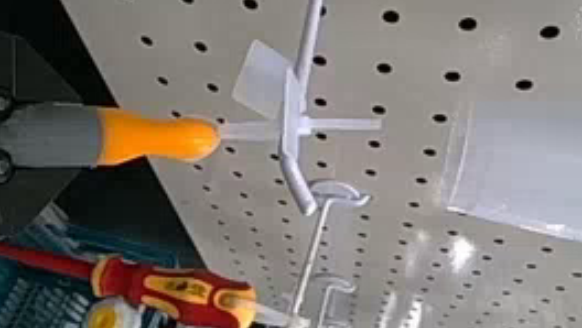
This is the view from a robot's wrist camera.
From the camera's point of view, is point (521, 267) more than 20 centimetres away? Yes
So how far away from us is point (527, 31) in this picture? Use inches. 7.0 inches
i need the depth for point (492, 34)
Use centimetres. 18.2 centimetres
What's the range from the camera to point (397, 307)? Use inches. 18.7 inches
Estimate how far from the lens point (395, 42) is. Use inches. 7.7 inches
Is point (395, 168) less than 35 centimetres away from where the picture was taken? Yes
